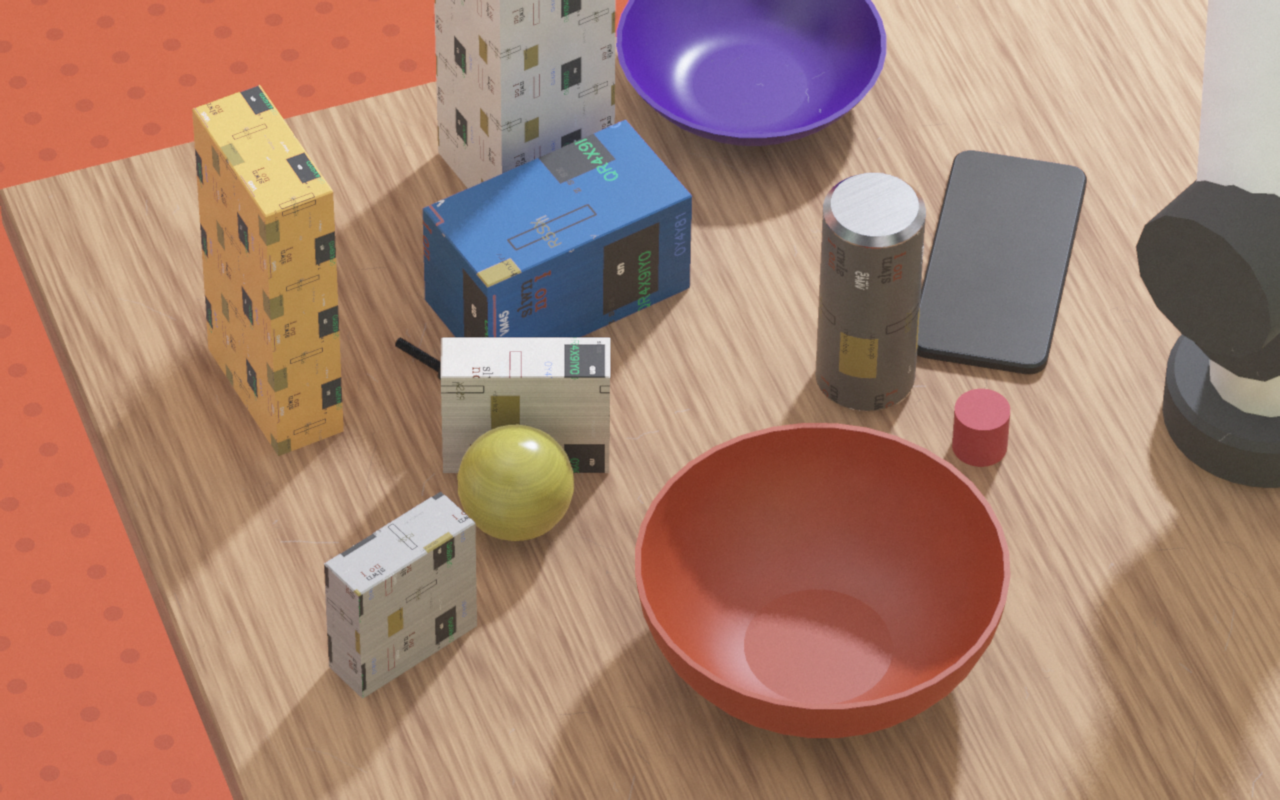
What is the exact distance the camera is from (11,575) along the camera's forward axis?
4052mm

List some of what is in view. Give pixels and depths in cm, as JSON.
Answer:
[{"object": "box", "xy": [401, 594], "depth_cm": 293.3}, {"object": "can", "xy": [869, 291], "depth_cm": 302.6}]

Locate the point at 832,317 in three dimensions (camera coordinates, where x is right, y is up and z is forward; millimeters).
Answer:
(100, 43, 3054)

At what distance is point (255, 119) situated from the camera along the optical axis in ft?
9.797

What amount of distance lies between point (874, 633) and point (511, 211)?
0.305 m

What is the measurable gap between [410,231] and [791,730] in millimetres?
431

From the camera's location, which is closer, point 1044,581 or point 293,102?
point 1044,581

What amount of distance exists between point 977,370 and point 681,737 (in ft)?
0.973

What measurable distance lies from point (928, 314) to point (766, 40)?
0.747 feet

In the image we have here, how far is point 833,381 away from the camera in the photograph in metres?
3.088

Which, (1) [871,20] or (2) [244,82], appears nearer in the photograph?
(1) [871,20]

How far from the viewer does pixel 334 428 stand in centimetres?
308.2

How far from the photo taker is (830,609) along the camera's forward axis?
3.004 metres

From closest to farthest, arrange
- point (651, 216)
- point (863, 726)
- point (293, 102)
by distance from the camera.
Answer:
point (863, 726) → point (651, 216) → point (293, 102)

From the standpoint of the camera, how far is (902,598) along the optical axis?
300.5 cm

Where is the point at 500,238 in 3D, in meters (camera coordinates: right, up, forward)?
(-0.073, 0.085, 3.083)

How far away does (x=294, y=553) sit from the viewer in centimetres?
303.2

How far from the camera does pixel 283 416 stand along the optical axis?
10.023ft
